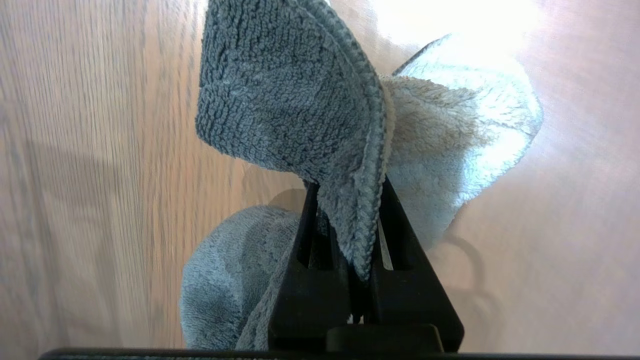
the depth at the spot at <570, 340>?
27 centimetres
how far between the spot at <387, 15> and the spot at <114, 76>
25 centimetres
Can you tell how far the spot at <29, 204> is from the camera?
37 centimetres
From where the camera sits, does the spot at <387, 15> lie nearer than the spot at <510, 322>? Return a boolean.
True
How far into the scene is the spot at <114, 76>, counting from the camera?
30 centimetres
